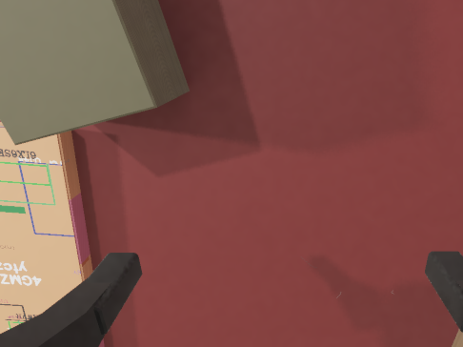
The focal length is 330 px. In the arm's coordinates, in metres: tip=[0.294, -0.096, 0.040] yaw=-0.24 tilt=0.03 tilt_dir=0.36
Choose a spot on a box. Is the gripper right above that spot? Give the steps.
Box: pixel (70, 44)
Where the gripper would land: (278, 160)
Gap right in the image ~ -0.076 m
Gap up in the image ~ 0.065 m
Image right, in the arm's axes = (cos(yaw), sin(yaw)) = (cos(-0.24), sin(-0.24)) = (0.971, -0.238)
Image up, in the arm's axes = (-sin(yaw), cos(yaw)) = (0.238, 0.971)
Move = gap right * image right + gap up * image up = -0.076 * (0.971, -0.238) + 0.065 * (0.238, 0.971) = (-0.058, 0.081) m
Goal = tip + move = (0.294, -0.096) + (-0.058, 0.081) = (0.236, -0.015) m
Distance to move = sqrt((-0.058)**2 + 0.081**2) = 0.100 m
Lined up (within 0.02 m)? 0.100 >= 0.02, so no
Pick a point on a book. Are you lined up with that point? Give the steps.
Book: pixel (27, 230)
Where the gripper would land: (278, 160)
Gap right in the image ~ -0.153 m
Gap up in the image ~ -0.038 m
Image right, in the arm's axes = (cos(yaw), sin(yaw)) = (cos(-0.24), sin(-0.24)) = (0.971, -0.238)
Image up, in the arm's axes = (-sin(yaw), cos(yaw)) = (0.238, 0.971)
Move = gap right * image right + gap up * image up = -0.153 * (0.971, -0.238) + (-0.038) * (0.238, 0.971) = (-0.158, 0.000) m
Goal = tip + move = (0.294, -0.096) + (-0.158, 0.000) = (0.136, -0.096) m
Distance to move = sqrt((-0.158)**2 + 0.000**2) = 0.158 m
Lined up (within 0.02 m)? 0.158 >= 0.02, so no
